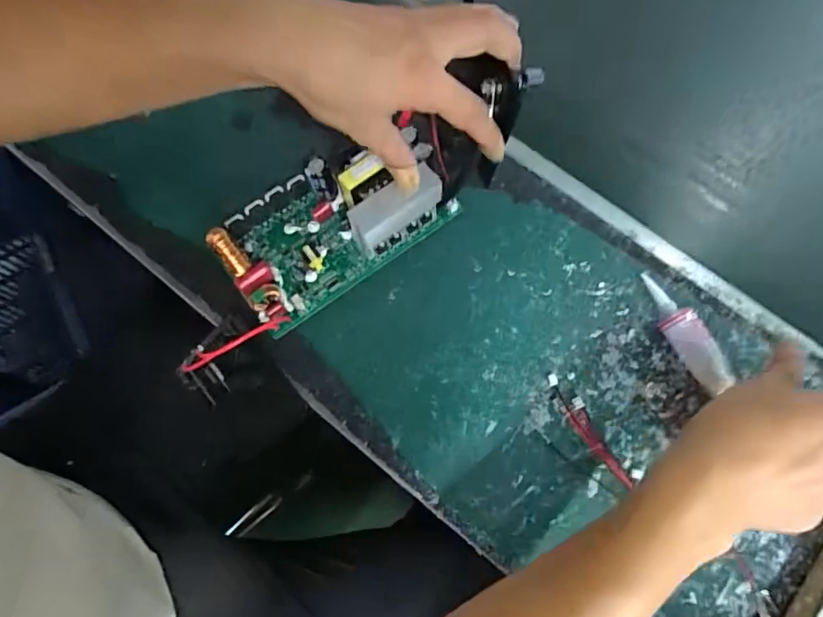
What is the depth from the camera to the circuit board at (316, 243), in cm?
39.2
